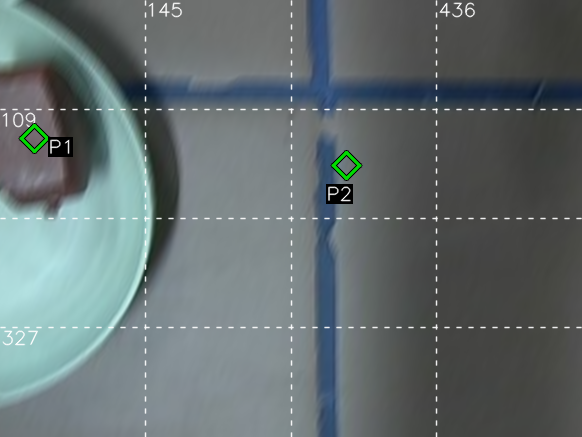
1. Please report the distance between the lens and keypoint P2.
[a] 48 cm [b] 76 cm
a
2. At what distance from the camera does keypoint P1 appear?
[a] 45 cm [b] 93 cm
a
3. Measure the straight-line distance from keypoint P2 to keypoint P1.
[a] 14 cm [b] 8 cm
a
